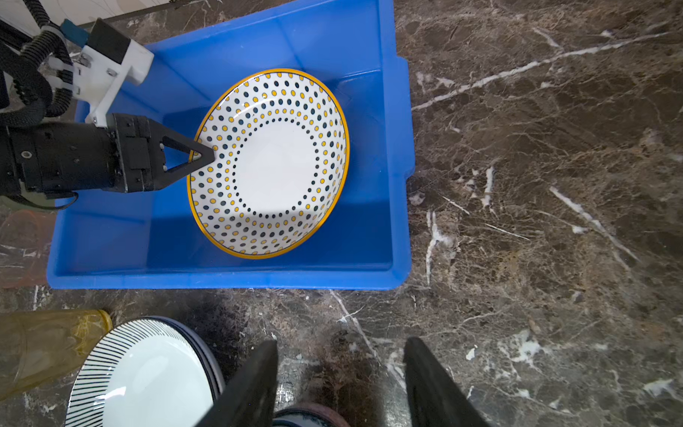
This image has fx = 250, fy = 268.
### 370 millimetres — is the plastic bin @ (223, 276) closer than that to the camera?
Yes.

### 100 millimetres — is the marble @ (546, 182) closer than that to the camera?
No.

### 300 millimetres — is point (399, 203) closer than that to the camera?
Yes.

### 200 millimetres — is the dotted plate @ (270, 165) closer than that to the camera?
No.

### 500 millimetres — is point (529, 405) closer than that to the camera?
Yes.

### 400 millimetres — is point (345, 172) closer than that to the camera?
Yes.

